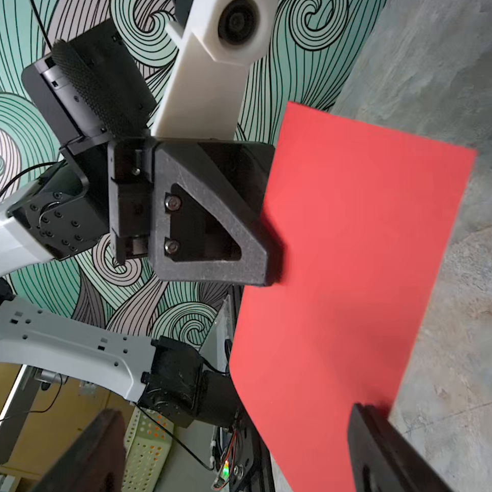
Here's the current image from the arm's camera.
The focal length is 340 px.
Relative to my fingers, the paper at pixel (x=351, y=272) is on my right.
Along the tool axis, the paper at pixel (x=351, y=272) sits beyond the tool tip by 2.2 centimetres.
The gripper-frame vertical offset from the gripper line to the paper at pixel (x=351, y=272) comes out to 3.3 centimetres up.
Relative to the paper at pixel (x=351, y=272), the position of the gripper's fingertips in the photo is lower.
